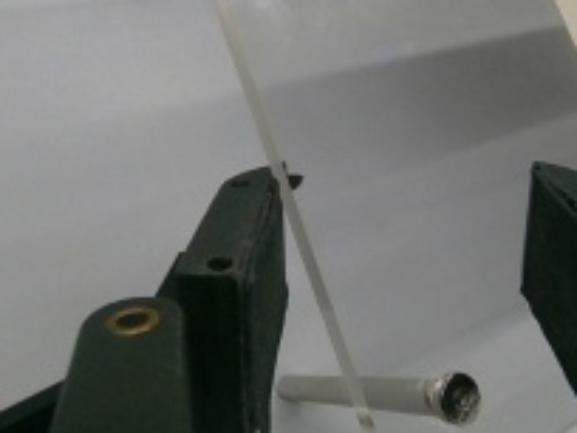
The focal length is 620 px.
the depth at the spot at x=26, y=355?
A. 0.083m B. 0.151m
B
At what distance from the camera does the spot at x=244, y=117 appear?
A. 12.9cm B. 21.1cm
B
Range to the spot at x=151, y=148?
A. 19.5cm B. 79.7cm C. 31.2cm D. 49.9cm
A
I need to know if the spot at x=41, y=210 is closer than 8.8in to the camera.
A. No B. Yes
B
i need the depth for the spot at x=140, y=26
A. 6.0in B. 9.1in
B
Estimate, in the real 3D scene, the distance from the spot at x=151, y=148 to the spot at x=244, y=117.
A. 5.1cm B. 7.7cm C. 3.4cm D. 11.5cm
C
